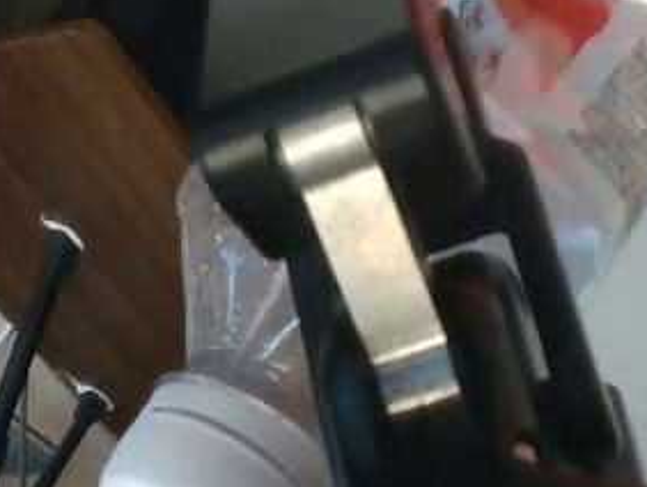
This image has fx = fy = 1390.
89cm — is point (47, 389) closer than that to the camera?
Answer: No
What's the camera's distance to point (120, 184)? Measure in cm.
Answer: Somewhere near 93.0cm.
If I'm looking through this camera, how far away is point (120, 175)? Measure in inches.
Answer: Looks like 36.2in.
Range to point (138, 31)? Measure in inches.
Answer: About 33.4in.
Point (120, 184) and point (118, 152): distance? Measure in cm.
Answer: 3.7cm
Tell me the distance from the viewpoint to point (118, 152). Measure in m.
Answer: Its depth is about 0.899m.
